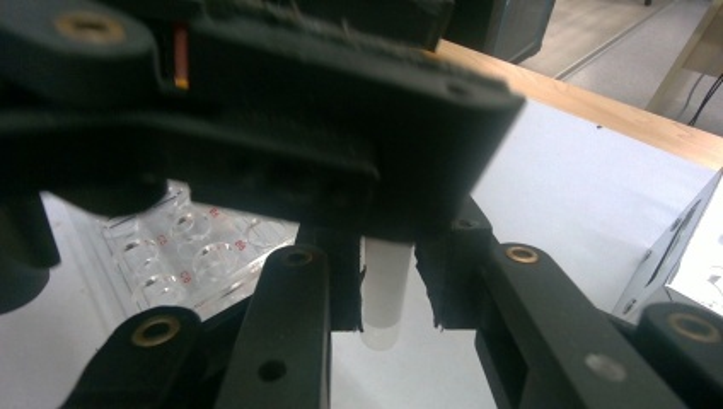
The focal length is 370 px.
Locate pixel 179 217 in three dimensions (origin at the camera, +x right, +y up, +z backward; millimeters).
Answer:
(-127, -9, -259)

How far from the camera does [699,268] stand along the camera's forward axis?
14.3 cm

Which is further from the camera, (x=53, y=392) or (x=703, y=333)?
(x=53, y=392)

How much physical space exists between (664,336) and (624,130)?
0.385m

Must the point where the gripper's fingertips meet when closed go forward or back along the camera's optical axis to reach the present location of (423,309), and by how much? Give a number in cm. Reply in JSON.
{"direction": "forward", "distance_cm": 9.9}

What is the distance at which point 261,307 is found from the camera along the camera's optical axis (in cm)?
6.5

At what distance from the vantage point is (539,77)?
17.59 inches

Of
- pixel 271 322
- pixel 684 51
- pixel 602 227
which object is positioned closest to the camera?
pixel 271 322

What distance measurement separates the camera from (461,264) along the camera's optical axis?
0.086m

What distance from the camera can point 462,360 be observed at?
0.191 metres

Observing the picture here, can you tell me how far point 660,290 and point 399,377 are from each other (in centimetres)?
11.9

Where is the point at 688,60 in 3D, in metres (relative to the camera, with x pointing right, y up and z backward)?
(1.023, 0.451, -1.154)

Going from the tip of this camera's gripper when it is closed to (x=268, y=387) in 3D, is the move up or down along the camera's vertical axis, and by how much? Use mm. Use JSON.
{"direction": "down", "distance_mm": 19}

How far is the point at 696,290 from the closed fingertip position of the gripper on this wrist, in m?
0.120

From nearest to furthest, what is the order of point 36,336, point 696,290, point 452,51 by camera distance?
point 696,290
point 36,336
point 452,51

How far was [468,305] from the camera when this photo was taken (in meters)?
0.089

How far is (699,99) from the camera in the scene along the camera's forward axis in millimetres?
1179

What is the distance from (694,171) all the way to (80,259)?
45.3 cm

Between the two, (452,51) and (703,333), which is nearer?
(703,333)

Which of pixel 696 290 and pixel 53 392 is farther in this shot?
pixel 53 392

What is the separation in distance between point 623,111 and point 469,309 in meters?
0.414

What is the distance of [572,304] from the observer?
0.219 ft

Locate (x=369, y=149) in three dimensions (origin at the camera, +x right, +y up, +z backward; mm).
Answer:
(1, 6, -41)

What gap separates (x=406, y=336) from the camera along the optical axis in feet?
0.657

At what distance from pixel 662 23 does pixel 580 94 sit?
108.87 inches

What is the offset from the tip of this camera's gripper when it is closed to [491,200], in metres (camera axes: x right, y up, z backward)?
(0.087, 0.010, -0.160)

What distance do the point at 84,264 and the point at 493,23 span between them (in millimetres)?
1503
